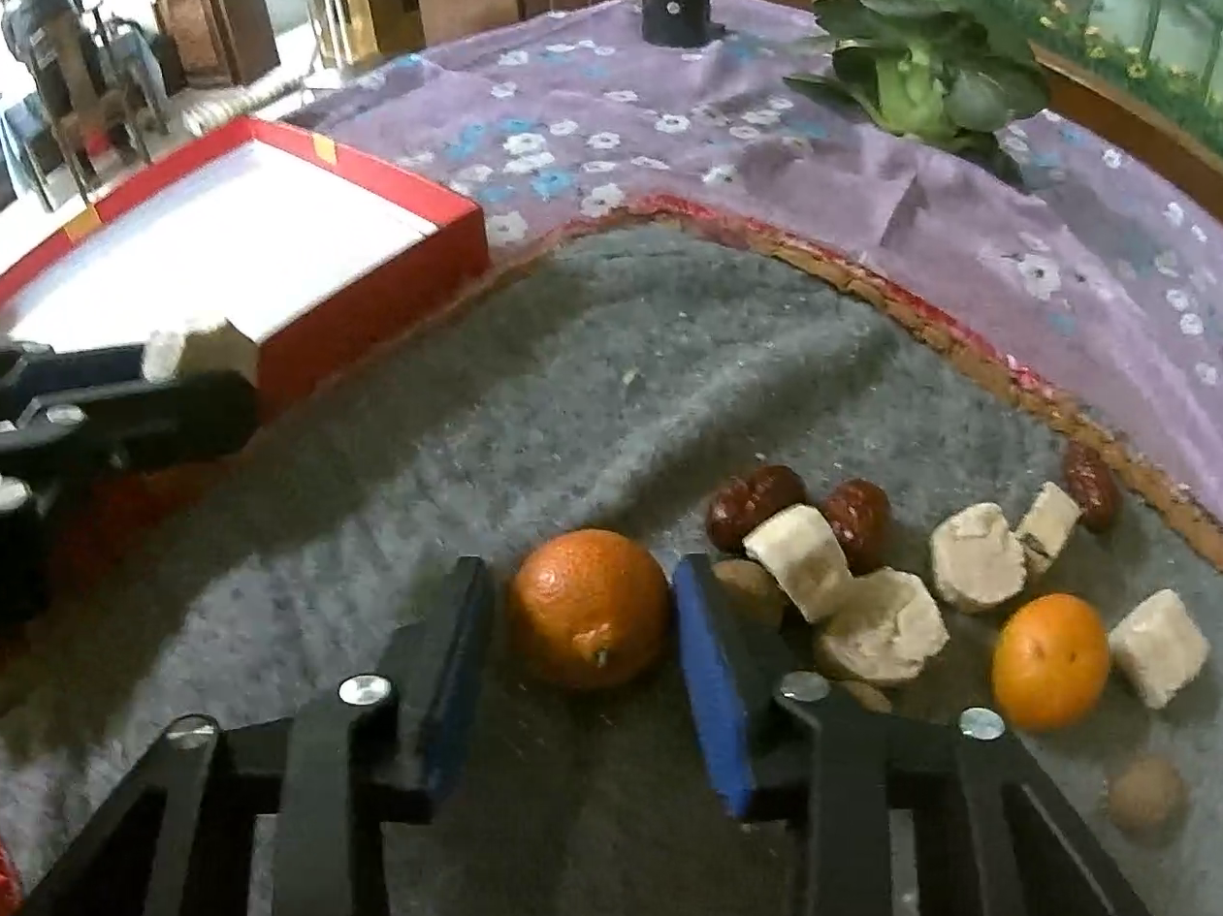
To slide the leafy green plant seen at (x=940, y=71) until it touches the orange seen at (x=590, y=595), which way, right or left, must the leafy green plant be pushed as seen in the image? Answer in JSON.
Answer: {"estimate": "left"}
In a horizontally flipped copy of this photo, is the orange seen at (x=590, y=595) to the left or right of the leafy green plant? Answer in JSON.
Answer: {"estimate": "right"}
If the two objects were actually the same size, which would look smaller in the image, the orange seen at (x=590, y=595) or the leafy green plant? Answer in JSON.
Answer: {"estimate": "the leafy green plant"}
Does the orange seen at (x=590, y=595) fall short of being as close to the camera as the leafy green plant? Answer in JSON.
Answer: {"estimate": "no"}
